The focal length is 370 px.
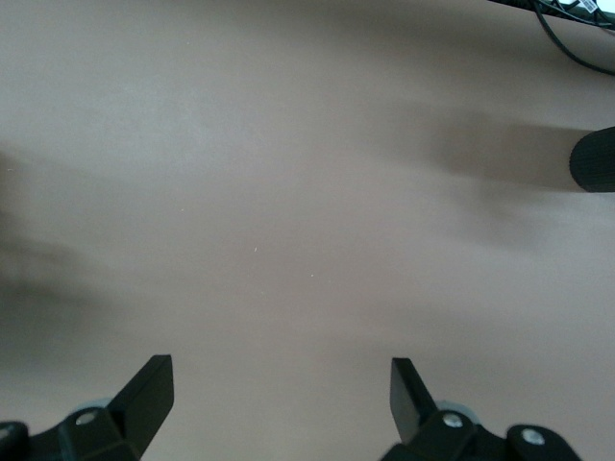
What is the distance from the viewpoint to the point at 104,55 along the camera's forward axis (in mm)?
560

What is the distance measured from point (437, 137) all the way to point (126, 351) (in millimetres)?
601

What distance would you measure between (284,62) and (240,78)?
7.1cm

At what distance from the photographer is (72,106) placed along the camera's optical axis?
1.860 feet

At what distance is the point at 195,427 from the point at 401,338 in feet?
1.21

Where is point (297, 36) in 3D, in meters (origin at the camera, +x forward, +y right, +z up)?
(0.559, -0.019, 0.295)

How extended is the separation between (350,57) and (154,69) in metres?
0.30

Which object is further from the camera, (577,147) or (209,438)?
(209,438)

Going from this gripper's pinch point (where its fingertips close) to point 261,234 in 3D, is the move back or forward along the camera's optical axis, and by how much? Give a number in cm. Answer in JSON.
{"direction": "forward", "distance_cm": 41.9}

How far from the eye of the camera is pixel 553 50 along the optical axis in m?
0.56

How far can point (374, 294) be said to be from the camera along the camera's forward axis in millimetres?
591

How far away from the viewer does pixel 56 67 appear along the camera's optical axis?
1.844ft

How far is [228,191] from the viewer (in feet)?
1.90

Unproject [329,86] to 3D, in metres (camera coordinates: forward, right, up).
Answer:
(0.565, 0.029, 0.221)

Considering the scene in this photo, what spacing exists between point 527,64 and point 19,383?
0.95 meters

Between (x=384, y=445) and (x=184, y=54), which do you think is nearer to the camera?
(x=184, y=54)

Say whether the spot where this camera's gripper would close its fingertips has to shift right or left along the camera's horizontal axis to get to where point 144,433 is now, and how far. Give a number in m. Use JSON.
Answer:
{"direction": "left", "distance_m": 0.045}

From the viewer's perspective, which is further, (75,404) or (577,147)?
(75,404)

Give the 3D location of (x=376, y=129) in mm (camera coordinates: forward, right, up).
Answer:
(570, 102, 158)

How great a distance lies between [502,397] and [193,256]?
55.1 centimetres

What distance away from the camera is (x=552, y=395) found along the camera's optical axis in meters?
0.60

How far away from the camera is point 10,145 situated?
0.57 m

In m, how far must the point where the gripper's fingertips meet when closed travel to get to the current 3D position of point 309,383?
0.48

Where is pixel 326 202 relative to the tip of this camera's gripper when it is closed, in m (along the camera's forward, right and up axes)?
(0.415, 0.036, 0.106)

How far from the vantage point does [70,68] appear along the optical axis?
56.2 cm
